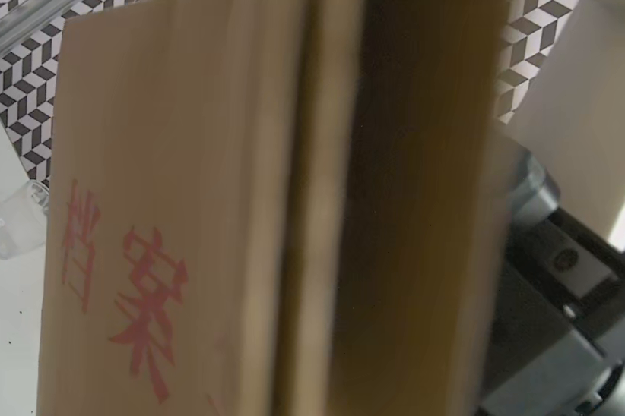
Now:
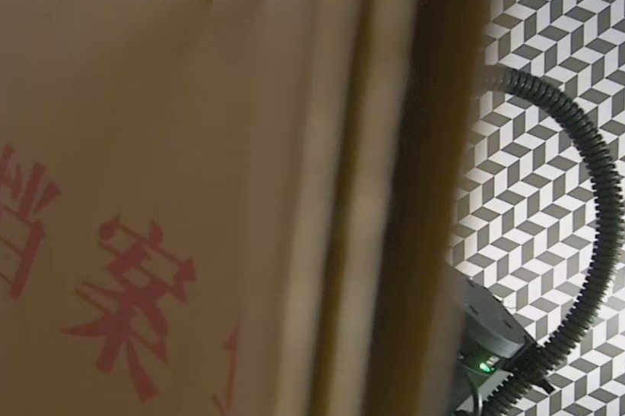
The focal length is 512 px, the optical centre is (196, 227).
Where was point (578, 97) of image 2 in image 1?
out of view
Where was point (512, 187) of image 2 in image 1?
hidden
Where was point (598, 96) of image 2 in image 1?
out of view
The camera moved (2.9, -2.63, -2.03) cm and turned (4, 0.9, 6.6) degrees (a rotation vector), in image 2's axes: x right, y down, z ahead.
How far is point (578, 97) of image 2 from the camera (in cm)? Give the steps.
Same point in image 1: out of view, so can't triangulate
Depth ≈ 69.1 cm
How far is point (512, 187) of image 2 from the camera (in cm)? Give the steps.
Same point in image 1: hidden, so can't triangulate
Depth ≈ 70.3 cm
